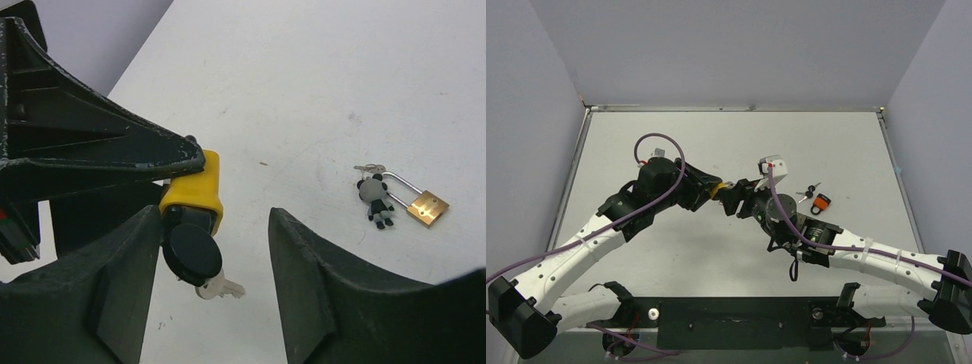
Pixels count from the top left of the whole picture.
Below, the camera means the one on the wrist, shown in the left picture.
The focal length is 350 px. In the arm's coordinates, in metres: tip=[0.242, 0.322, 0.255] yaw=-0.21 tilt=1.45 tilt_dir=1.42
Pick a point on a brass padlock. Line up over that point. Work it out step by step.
Brass padlock: pixel (427, 206)
Going straight down, the gripper lands at: (213, 214)
Gap right in the image ≈ 0.123 m
Gap up in the image ≈ 0.091 m
Image right, in the arm's axes = (cos(yaw), sin(yaw)) = (cos(-0.21), sin(-0.21)) = (0.978, -0.208)
Image up, in the arm's axes = (-sin(yaw), cos(yaw)) = (0.208, 0.978)
Move = gap right × image right + gap up × image up = 0.123 × (0.978, -0.208) + 0.091 × (0.208, 0.978) = (0.139, 0.063) m
Target = tip + move = (0.242, 0.322) + (0.139, 0.063) = (0.381, 0.385) m
Length of the move = √(0.139² + 0.063²) = 0.153 m
Already lined up (within 0.02 m)? 0.153 ≥ 0.02, so no
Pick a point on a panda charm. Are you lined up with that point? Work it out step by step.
Panda charm: pixel (374, 195)
Going straight down, the gripper lands at: (213, 214)
Gap right in the image ≈ 0.077 m
Gap up in the image ≈ 0.109 m
Image right, in the arm's axes = (cos(yaw), sin(yaw)) = (cos(-0.21), sin(-0.21)) = (0.978, -0.208)
Image up, in the arm's axes = (-sin(yaw), cos(yaw)) = (0.208, 0.978)
Move = gap right × image right + gap up × image up = 0.077 × (0.978, -0.208) + 0.109 × (0.208, 0.978) = (0.098, 0.091) m
Target = tip + move = (0.242, 0.322) + (0.098, 0.091) = (0.340, 0.413) m
Length of the move = √(0.098² + 0.091²) = 0.134 m
Lined up (within 0.02 m)? 0.134 ≥ 0.02, so no
